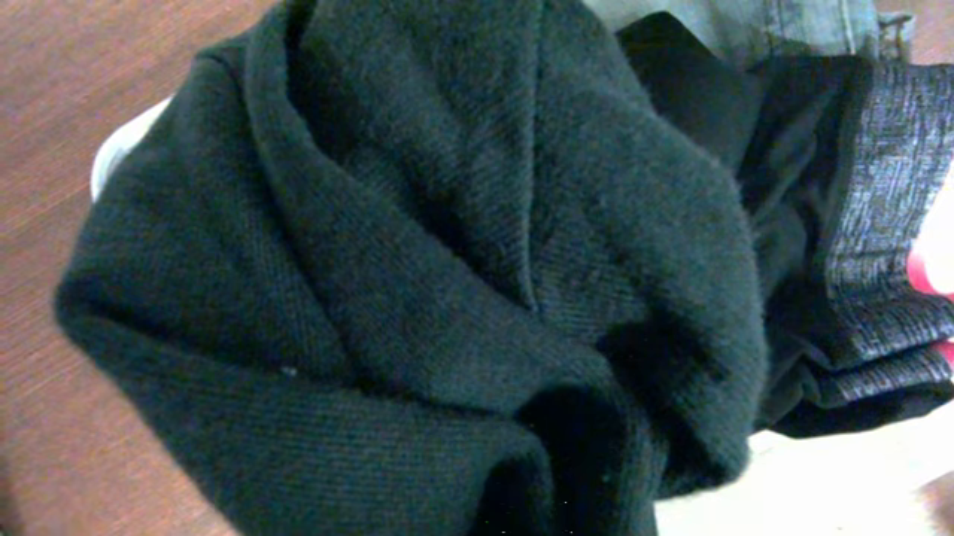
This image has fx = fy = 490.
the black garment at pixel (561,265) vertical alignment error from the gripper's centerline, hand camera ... Up: 4 cm
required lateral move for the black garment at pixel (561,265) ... Right
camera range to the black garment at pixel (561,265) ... 7 cm
